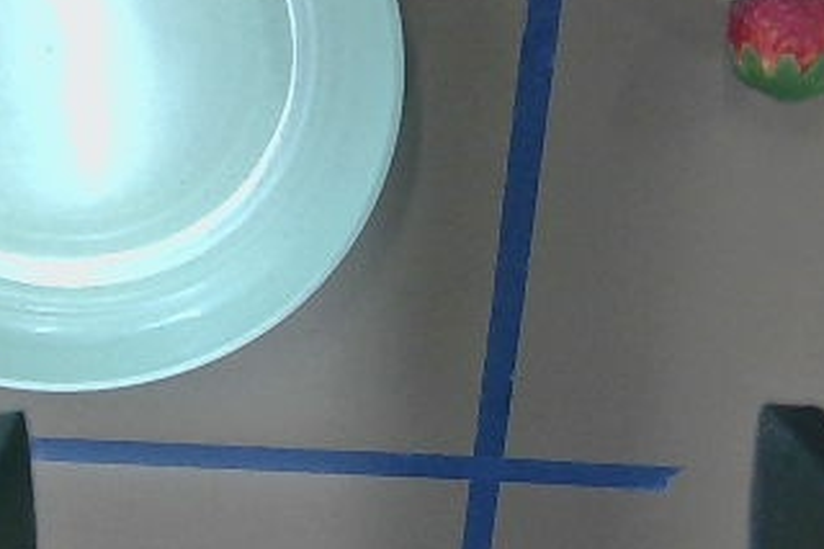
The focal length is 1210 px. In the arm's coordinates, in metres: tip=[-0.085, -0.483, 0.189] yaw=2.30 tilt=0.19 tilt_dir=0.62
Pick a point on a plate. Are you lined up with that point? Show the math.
Plate: pixel (29, 37)
Spot straight below the gripper: (373, 43)
Error right in the image ≈ -0.095 m
Error up in the image ≈ -0.002 m
Image right, in the arm's axes = (cos(yaw), sin(yaw)) = (cos(2.30), sin(2.30)) = (-0.666, 0.746)
Image up, in the arm's axes = (-sin(yaw), cos(yaw)) = (-0.746, -0.666)
Move = error right × image right + error up × image up = -0.095 × (-0.666, 0.746) + (-0.002) × (-0.746, -0.666) = (0.065, -0.070) m
Target = tip + move = (-0.085, -0.483) + (0.065, -0.070) = (-0.020, -0.553) m
Distance to move = √(0.065² + (-0.070)²) = 0.096 m
Lined up (within 0.02 m)? 0.096 ≥ 0.02, so no
